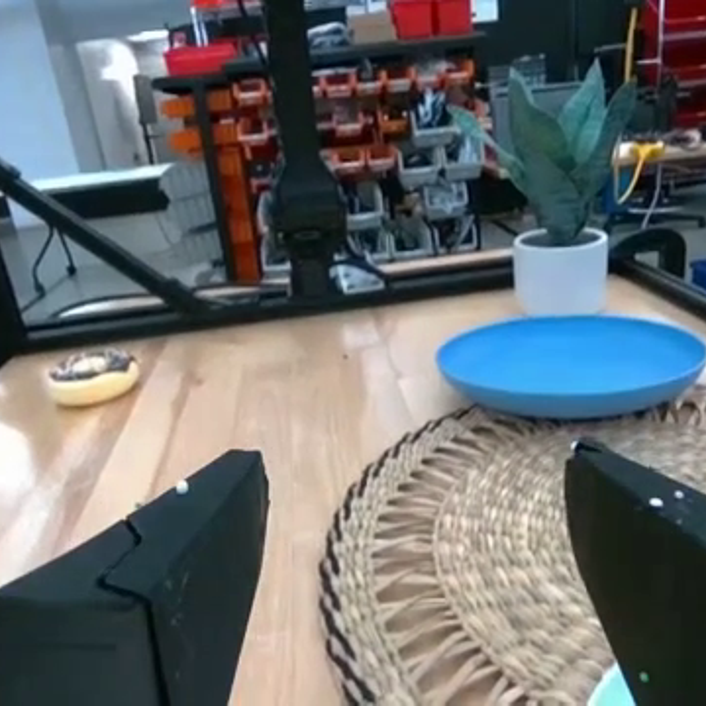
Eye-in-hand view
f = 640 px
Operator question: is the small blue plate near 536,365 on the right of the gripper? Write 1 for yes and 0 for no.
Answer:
1
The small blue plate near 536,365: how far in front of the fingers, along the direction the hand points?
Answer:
~39.3 cm
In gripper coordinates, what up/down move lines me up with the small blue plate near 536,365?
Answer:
down: 13.5 cm
